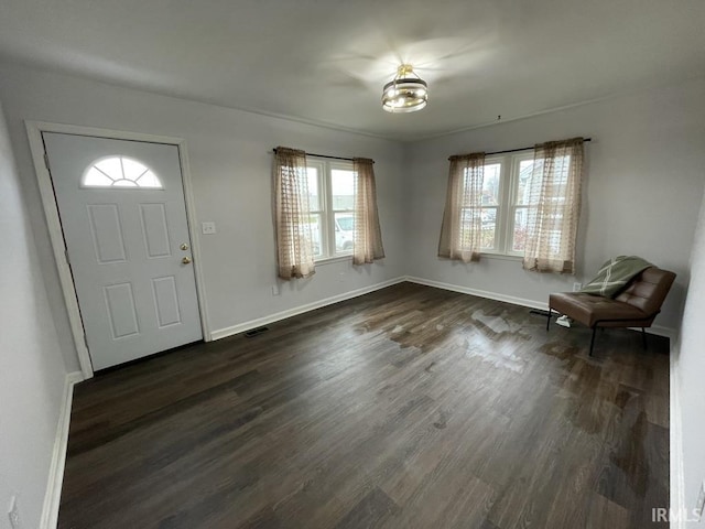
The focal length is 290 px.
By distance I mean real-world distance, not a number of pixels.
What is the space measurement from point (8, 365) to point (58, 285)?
4.76 feet

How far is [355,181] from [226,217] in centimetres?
194

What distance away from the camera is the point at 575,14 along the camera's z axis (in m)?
1.63

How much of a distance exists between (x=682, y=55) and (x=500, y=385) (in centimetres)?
280

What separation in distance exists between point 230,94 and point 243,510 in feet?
10.2

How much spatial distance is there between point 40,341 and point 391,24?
9.51ft

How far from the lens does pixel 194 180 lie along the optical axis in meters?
2.88

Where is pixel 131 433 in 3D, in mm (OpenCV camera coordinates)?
(-1435, 1099, 1878)

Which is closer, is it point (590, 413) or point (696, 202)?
point (590, 413)

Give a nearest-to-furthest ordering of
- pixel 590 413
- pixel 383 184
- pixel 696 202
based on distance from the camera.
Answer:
pixel 590 413, pixel 696 202, pixel 383 184

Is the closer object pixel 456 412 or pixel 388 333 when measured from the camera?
pixel 456 412

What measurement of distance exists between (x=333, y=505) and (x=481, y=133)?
14.5ft

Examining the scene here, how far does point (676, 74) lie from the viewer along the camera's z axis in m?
2.48

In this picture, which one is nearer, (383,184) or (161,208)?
(161,208)

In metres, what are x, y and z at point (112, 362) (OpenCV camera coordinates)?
(-2.17, 0.88, 2.62)

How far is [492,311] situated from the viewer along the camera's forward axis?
3.78 metres

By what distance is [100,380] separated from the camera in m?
2.47

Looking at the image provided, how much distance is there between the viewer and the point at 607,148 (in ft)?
10.2

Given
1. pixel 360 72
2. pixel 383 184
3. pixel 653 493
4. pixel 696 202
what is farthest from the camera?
pixel 383 184

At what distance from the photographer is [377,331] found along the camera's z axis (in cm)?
330

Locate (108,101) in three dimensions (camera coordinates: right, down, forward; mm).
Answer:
(-2014, -1341, 2385)

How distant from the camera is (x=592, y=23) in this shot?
171 cm

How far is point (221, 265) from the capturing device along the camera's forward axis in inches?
124
